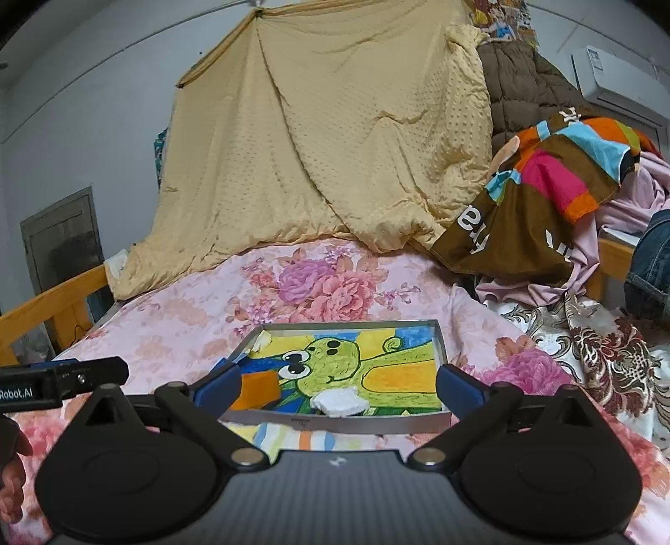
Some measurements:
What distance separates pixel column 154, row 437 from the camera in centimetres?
5.5 centimetres
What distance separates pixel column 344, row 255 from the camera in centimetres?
73.6 centimetres
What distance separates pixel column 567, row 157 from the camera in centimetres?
41.2 centimetres
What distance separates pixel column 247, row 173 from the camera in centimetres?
85.9 centimetres
